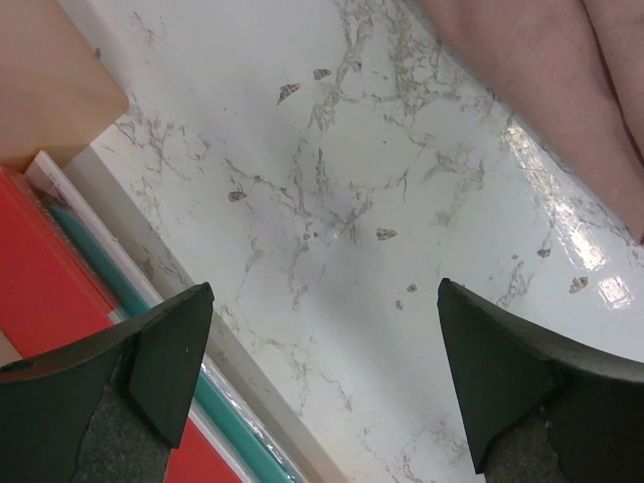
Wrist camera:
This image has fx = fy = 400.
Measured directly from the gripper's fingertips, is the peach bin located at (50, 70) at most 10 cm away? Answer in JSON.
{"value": false}
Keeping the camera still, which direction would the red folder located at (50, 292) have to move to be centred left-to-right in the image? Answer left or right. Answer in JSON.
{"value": "right"}
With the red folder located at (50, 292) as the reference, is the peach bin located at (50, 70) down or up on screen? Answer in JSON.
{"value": "up"}
